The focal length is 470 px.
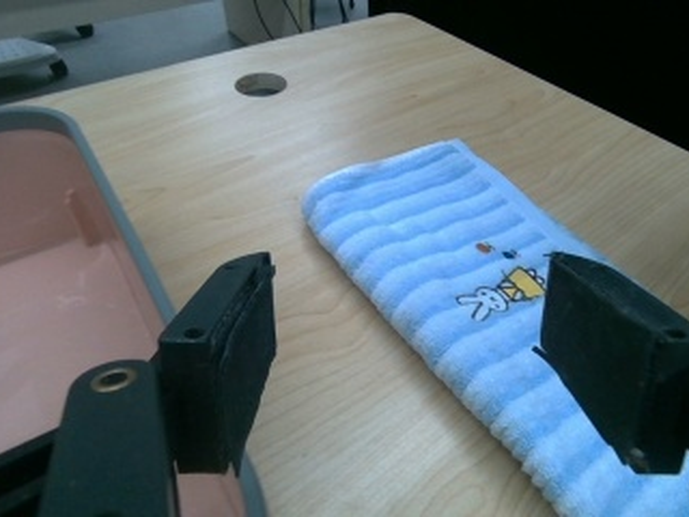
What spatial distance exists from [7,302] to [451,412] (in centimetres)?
24.8

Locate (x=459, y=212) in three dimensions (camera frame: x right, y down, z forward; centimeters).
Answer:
(7.6, -3.0, 30.5)

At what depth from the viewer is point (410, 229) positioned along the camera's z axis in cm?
28.8

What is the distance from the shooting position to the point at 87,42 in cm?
182.0

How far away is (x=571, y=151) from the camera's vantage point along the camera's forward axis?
38.3 centimetres

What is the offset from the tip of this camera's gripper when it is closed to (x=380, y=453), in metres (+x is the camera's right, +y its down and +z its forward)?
(0.003, 0.082, 0.099)

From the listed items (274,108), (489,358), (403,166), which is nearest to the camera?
(489,358)

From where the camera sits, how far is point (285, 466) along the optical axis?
209 millimetres

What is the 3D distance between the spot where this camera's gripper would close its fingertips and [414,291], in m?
0.135

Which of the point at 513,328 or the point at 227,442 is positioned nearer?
the point at 227,442

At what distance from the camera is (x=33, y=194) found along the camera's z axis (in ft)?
0.876

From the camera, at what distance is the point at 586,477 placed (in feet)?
0.612

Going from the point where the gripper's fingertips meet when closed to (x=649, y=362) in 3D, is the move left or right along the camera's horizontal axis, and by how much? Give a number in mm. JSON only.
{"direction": "right", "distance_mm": 32}

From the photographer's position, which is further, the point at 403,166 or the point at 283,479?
the point at 403,166

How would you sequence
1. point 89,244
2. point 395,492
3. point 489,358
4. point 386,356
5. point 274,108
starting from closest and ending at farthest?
1. point 395,492
2. point 489,358
3. point 386,356
4. point 89,244
5. point 274,108

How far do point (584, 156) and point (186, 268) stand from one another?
0.322 meters

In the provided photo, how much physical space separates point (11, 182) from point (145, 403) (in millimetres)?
257

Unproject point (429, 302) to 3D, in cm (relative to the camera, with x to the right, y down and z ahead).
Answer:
(4.4, 2.3, 24.1)

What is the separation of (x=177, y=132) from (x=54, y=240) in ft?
0.469

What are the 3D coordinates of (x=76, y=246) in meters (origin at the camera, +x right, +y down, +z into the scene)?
(-0.165, -0.007, 0.293)

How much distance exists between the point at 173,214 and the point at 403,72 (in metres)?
0.285

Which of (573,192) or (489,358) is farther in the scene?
(573,192)

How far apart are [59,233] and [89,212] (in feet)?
0.091

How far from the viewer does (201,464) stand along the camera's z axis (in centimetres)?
7.3

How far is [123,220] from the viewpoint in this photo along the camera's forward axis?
7.34 inches

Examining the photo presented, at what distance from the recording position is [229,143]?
0.381m

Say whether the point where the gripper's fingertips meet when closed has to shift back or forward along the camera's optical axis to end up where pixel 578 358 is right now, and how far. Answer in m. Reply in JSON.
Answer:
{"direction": "back", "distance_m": 0.027}
